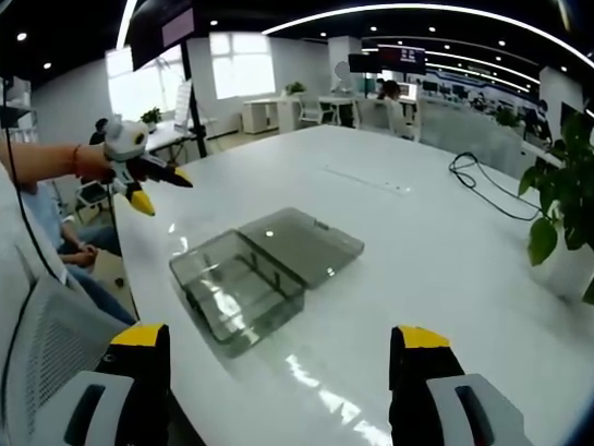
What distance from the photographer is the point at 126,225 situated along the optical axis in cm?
46.0

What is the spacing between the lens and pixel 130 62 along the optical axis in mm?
2910

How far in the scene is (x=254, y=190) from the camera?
0.561 metres

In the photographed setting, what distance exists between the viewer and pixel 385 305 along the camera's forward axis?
26.4 centimetres

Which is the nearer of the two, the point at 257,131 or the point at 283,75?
the point at 257,131

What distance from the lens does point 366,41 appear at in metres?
4.478

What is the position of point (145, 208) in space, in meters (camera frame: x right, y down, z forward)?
(-0.216, -0.021, 0.279)

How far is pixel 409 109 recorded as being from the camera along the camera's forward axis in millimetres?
2343

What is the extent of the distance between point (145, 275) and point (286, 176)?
0.438 m

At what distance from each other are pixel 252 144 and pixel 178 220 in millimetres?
615

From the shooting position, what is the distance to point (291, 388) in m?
0.185

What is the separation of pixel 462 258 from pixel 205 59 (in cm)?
558.4

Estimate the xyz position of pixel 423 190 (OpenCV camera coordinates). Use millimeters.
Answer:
(326, -84, 528)

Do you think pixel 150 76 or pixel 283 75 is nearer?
pixel 150 76

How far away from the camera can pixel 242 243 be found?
1.104ft

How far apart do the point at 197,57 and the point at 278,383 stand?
18.416ft

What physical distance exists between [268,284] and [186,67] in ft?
3.439

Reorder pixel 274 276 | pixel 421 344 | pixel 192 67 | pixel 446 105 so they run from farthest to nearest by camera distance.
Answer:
pixel 192 67 → pixel 446 105 → pixel 274 276 → pixel 421 344

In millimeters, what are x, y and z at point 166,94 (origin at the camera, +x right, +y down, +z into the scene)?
(-2673, -2724, 3710)

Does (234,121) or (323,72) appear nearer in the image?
(234,121)

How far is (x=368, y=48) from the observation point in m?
4.582

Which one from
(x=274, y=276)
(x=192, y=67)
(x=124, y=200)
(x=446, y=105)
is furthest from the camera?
(x=192, y=67)

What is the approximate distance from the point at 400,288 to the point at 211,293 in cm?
25.8
